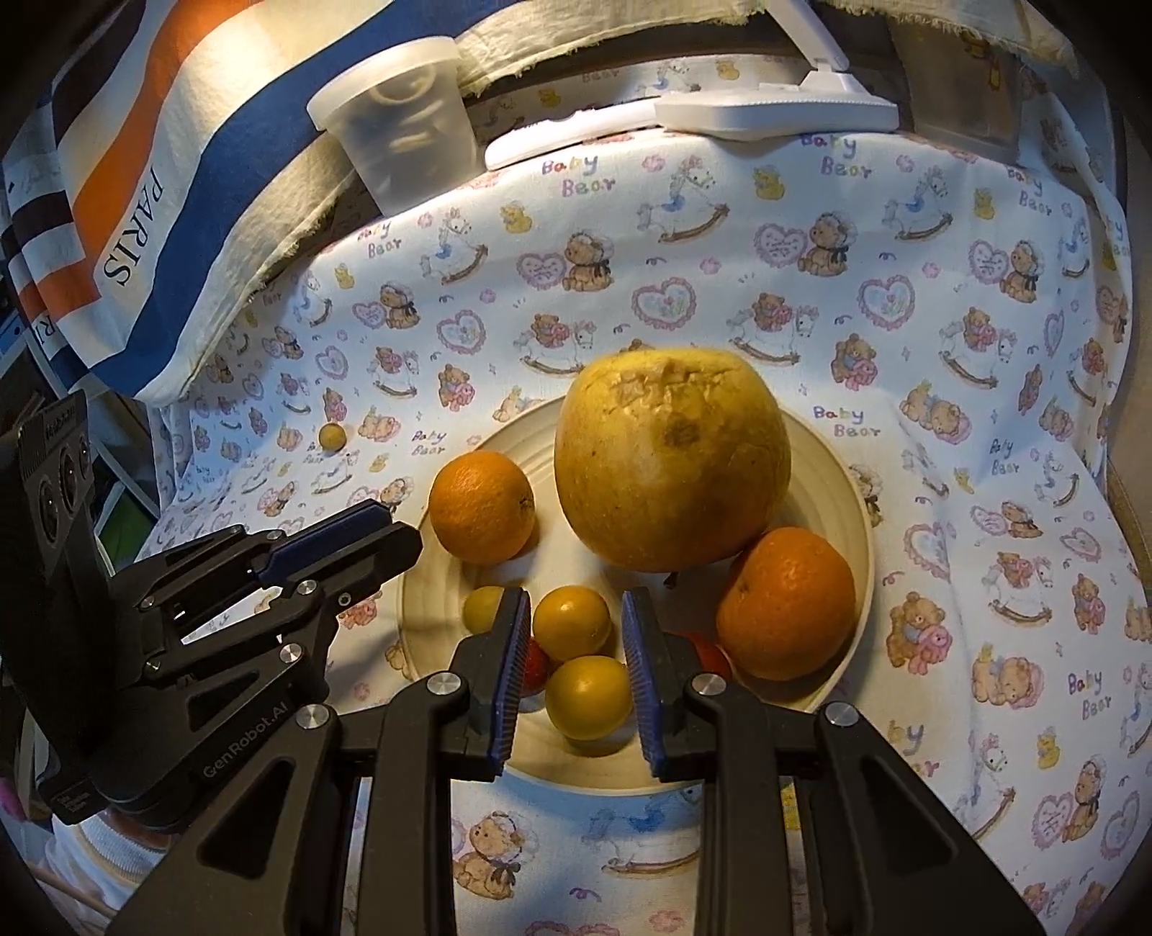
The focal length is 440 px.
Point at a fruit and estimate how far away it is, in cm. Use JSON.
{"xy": [674, 456], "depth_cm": 12.0}
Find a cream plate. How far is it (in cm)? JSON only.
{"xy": [821, 502], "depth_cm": 16.4}
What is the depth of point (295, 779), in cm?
4.8
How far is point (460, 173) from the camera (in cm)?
21.6
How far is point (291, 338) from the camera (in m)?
0.296
